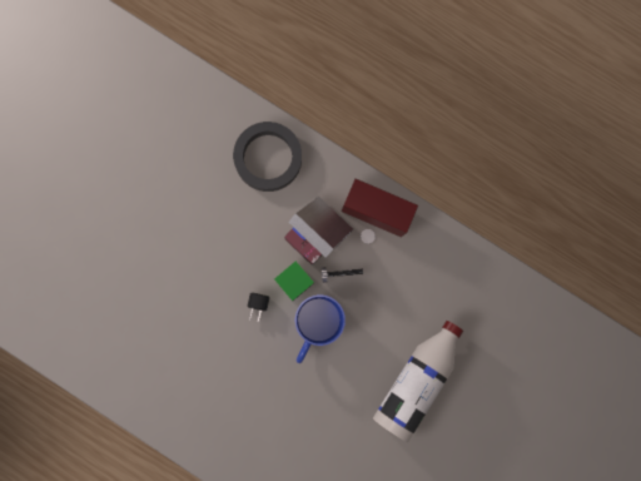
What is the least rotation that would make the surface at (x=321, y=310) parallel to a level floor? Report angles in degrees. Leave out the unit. 0
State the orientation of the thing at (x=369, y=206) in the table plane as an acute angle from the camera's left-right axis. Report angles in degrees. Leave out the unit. 23
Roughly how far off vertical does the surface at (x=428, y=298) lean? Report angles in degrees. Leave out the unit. 90
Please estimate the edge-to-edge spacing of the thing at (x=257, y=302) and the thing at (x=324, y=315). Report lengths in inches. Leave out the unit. 1.8
